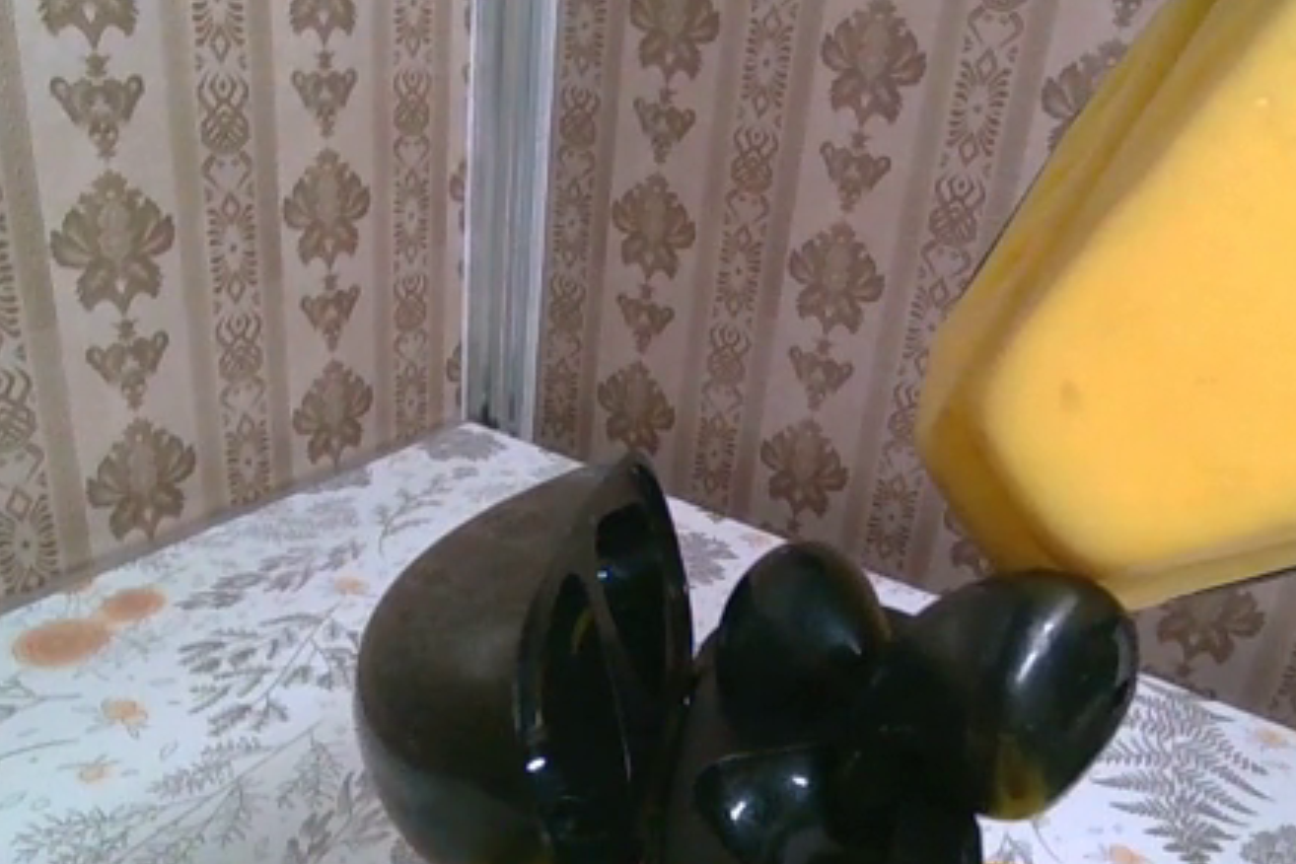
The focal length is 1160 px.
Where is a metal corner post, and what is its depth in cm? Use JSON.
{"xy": [510, 105], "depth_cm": 78.9}
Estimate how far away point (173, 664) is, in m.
0.548
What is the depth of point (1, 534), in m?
0.588
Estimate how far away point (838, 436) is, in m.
0.786
